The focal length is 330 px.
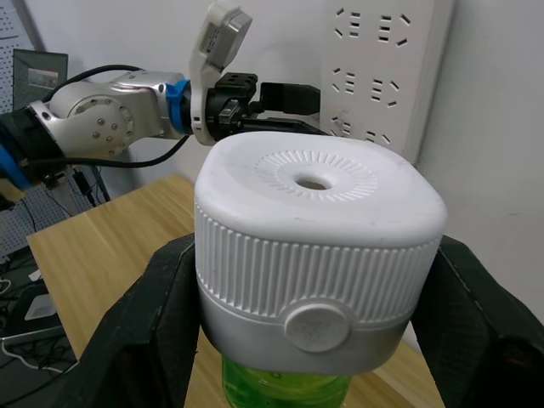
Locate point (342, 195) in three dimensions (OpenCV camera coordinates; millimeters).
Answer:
(15, -1, 71)

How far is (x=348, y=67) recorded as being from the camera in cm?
24.6

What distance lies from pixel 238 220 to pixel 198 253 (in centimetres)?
1.7

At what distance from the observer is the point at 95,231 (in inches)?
23.21

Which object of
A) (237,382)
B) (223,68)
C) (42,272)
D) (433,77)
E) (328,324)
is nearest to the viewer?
(328,324)

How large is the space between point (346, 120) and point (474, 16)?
107 millimetres

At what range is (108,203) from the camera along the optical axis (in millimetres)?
656

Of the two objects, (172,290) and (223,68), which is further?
(223,68)

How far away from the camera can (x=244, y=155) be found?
0.086m

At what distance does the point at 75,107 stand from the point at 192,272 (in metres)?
0.252

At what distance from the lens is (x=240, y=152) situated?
0.088 meters

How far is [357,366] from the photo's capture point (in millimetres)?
74

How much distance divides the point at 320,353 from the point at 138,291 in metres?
0.040

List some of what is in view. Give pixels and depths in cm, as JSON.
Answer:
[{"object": "green liquid bottle", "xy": [285, 387], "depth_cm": 8.2}, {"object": "mosquito repellent heater", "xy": [320, 251], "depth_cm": 6.1}]

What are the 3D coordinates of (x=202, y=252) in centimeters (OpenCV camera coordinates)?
(-1.5, 1.0, 7.0)

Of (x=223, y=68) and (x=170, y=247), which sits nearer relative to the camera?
(x=170, y=247)

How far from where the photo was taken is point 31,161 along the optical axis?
264 mm

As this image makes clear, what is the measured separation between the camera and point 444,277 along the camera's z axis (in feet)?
0.239
